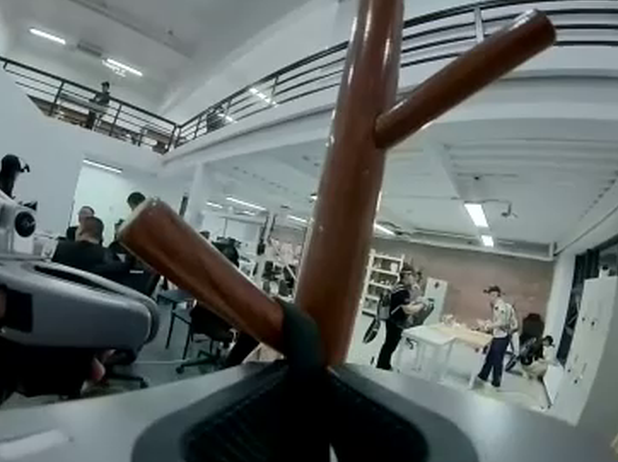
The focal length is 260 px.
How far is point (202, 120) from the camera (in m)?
4.983
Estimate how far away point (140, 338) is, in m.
0.106
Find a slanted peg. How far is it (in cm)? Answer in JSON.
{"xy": [195, 265], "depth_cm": 8.6}
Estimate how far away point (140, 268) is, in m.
1.456
